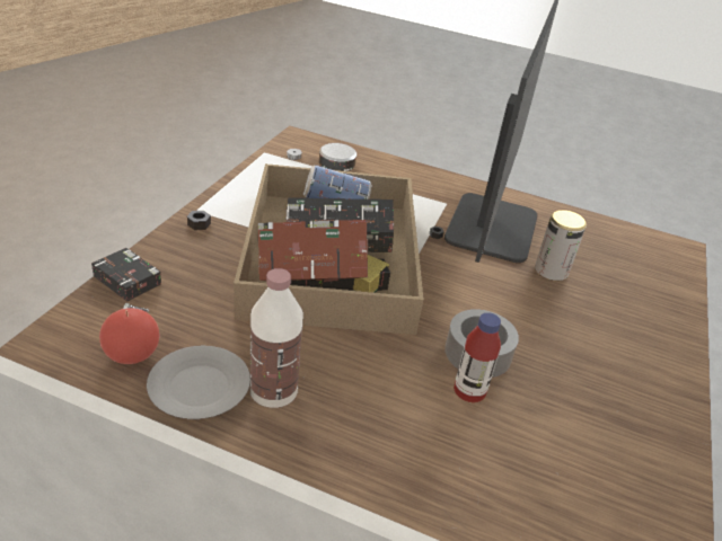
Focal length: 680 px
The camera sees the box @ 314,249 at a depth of 44in.
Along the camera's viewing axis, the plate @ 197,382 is 39in out.
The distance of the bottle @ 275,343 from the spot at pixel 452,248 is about 22in.
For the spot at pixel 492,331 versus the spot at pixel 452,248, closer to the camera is the spot at pixel 492,331.
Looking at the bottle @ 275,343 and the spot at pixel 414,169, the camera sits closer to the bottle @ 275,343.
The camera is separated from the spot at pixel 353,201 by 47in.
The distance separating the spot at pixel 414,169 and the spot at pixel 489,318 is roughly 28in.
